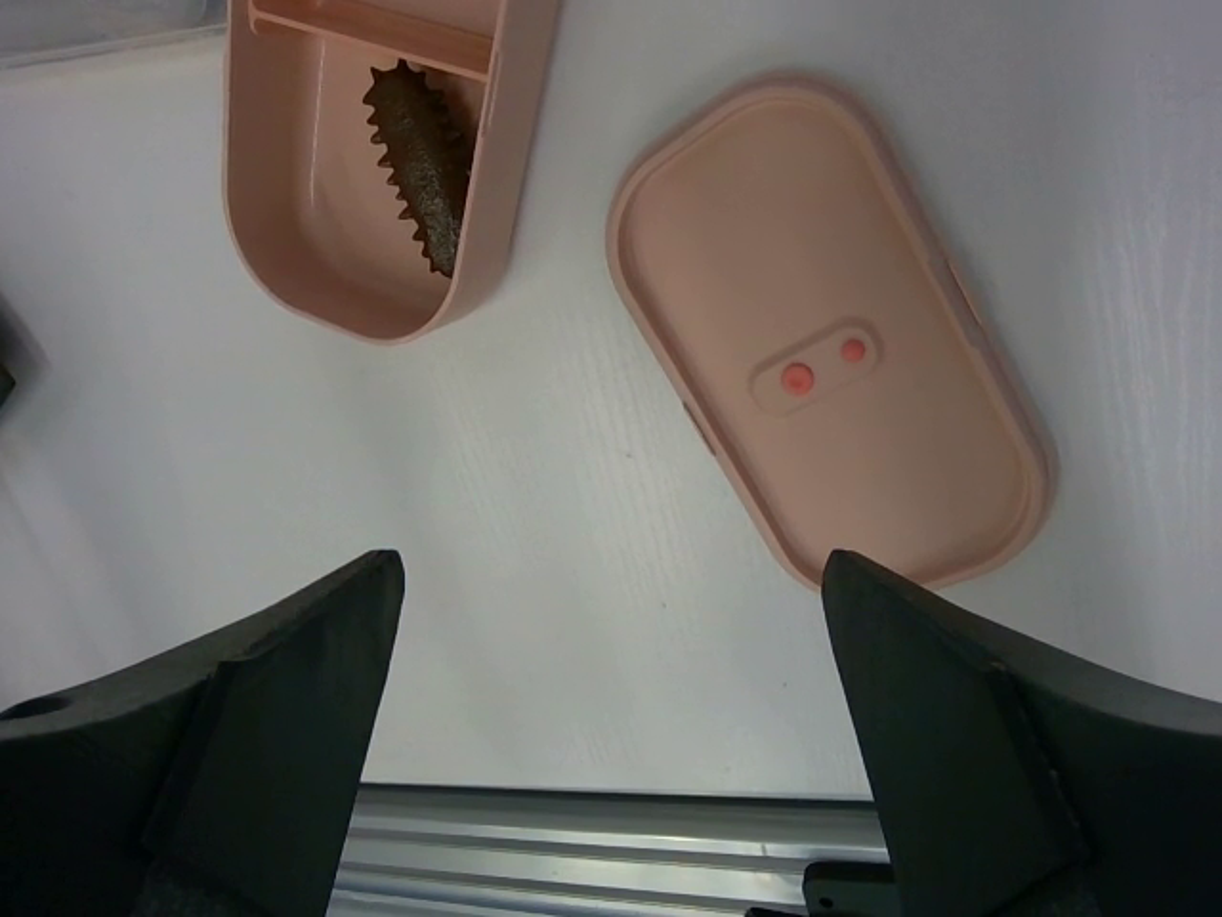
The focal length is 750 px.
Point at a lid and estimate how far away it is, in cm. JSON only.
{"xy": [783, 276], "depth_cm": 25.4}
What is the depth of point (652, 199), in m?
0.260
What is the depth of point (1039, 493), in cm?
24.7
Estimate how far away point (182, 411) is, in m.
0.382
